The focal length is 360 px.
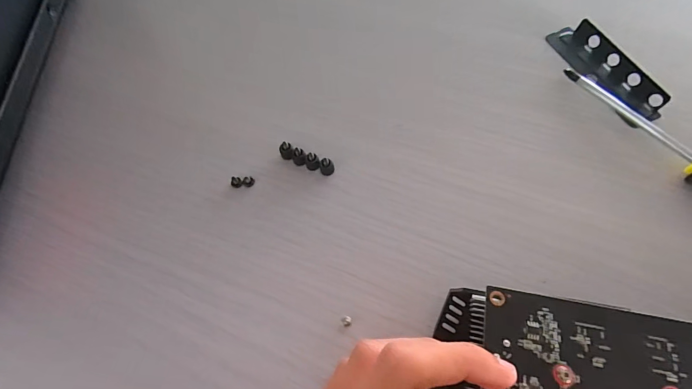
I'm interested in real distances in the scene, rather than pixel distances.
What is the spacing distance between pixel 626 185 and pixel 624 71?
9.1 centimetres

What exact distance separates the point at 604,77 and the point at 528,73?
0.179 ft

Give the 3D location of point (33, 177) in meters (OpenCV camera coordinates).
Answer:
(-0.210, -0.012, 0.245)

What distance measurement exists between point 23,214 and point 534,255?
32.1 centimetres

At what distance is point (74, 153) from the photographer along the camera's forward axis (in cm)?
25.7

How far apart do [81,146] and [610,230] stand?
356 mm

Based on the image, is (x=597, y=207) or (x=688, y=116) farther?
(x=688, y=116)

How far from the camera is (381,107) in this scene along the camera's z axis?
0.872 feet

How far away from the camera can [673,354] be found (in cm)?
15.6

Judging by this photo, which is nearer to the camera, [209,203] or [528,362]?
[528,362]

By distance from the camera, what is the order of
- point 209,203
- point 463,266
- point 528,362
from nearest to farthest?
1. point 528,362
2. point 463,266
3. point 209,203

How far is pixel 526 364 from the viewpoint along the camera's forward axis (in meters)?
0.16

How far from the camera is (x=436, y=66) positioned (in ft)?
0.94

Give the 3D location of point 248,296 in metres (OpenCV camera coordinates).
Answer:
(-0.057, 0.060, 0.214)

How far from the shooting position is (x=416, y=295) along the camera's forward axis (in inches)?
8.16

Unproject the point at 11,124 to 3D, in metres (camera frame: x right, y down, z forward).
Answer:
(-0.228, -0.048, 0.248)

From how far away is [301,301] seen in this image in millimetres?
210

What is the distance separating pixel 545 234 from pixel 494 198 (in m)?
0.04

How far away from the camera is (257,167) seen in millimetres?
244

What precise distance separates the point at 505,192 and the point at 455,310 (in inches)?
3.36

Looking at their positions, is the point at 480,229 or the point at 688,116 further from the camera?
the point at 688,116

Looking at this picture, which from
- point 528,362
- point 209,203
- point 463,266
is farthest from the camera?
point 209,203

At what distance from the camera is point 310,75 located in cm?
28.7
